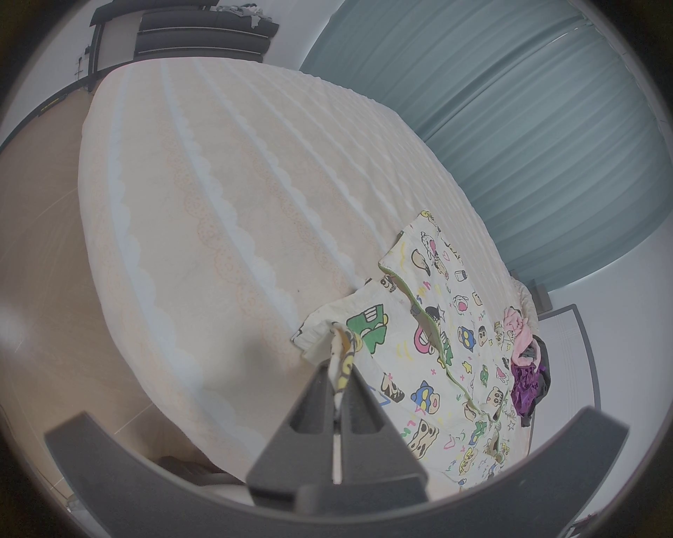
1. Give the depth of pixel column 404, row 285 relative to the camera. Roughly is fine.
About 8 in.
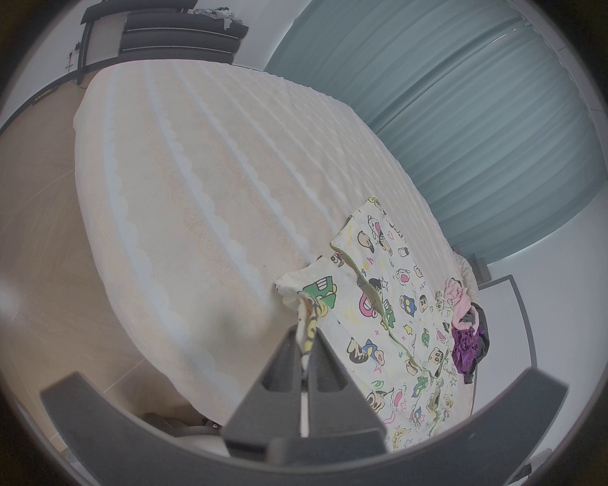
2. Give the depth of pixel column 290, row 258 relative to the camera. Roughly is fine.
About 7 in.
